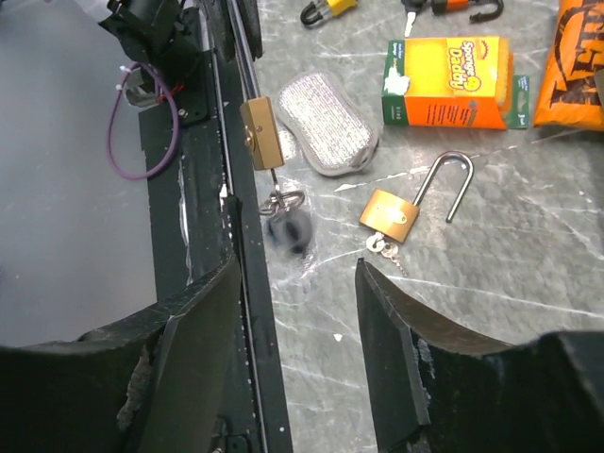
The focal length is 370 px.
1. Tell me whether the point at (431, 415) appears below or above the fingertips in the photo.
The point at (431, 415) appears below the fingertips in the photo.
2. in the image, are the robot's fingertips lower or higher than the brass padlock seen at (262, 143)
In the image, the robot's fingertips appear lower than the brass padlock seen at (262, 143).
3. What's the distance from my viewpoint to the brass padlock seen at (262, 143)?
Estimated at 13.6 cm.
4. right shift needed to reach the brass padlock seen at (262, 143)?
nope
